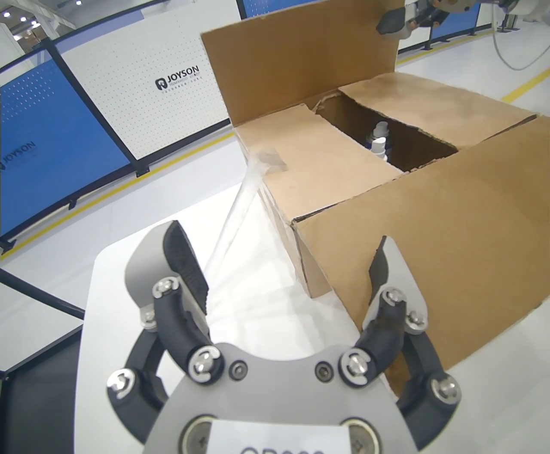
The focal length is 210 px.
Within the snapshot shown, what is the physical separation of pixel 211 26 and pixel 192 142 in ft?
3.342

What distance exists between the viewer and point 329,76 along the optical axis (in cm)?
31.8

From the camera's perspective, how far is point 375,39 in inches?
11.60

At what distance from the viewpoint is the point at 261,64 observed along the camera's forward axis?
0.276 m

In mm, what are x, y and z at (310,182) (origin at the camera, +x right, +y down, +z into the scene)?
(31, -43, 197)

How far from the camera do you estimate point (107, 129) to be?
5.442 ft

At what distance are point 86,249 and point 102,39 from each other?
1.547m

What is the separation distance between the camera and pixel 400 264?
0.102 m

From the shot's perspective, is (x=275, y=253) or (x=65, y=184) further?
(x=65, y=184)

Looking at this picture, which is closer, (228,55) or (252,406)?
(252,406)

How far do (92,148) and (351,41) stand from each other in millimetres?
2239

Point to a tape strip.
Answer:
[240, 206]

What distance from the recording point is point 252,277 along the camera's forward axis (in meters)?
0.327

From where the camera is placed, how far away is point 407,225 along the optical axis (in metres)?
0.141

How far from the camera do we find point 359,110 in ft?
1.137

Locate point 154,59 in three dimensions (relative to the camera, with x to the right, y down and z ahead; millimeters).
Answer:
(-1019, -1377, 1590)

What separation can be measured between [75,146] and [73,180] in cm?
31.4

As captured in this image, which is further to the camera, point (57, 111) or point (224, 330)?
point (57, 111)
